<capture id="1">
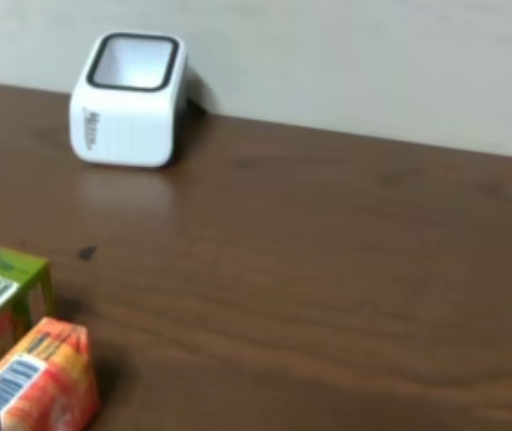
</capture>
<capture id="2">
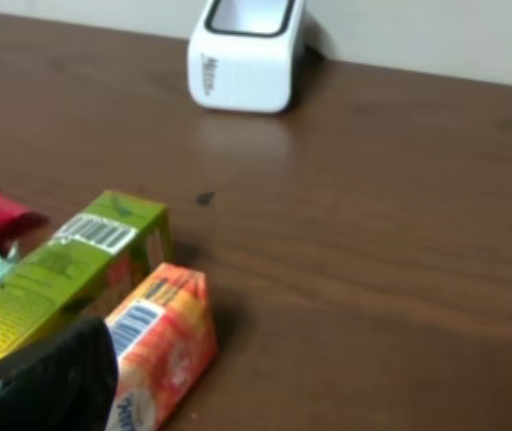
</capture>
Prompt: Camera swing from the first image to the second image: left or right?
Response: Left

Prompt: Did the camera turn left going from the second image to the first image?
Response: No

